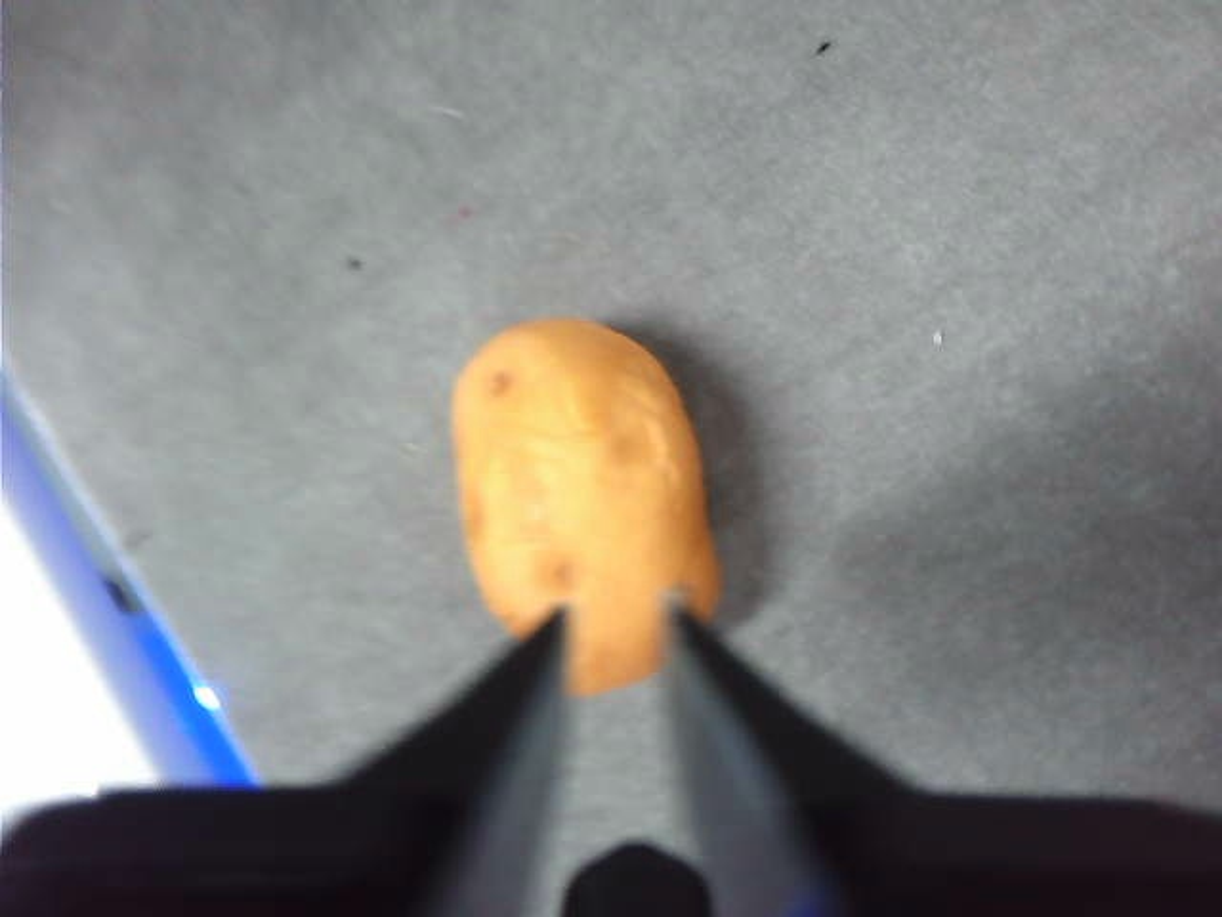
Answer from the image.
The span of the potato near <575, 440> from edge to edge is 5.6cm.
